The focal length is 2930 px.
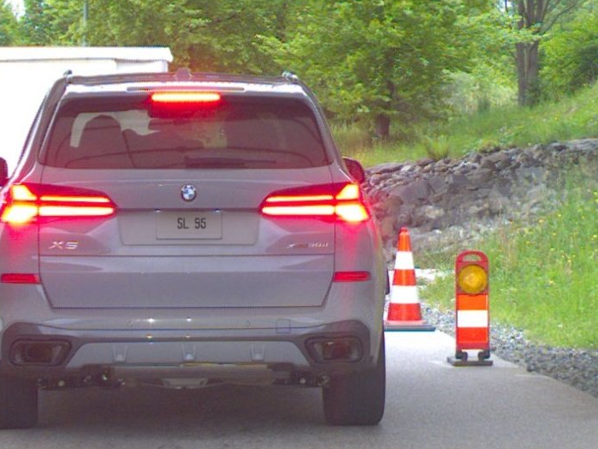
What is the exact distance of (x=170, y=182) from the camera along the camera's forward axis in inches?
532

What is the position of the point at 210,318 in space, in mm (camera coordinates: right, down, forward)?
(-405, 423, 13395)

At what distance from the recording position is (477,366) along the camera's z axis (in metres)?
18.5

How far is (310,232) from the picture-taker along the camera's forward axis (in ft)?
44.4

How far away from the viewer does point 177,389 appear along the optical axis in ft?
46.3

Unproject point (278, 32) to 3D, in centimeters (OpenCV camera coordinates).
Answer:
(-42, -396, 6103)

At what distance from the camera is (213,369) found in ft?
44.2

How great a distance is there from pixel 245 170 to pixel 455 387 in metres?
3.76

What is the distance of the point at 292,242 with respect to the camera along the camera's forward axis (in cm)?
1351

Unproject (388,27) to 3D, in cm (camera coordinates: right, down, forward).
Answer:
(177, -384, 5764)

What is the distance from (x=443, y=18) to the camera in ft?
193

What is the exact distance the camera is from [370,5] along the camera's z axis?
57204mm

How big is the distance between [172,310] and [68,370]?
2.16 ft

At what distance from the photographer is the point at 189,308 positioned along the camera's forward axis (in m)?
13.5
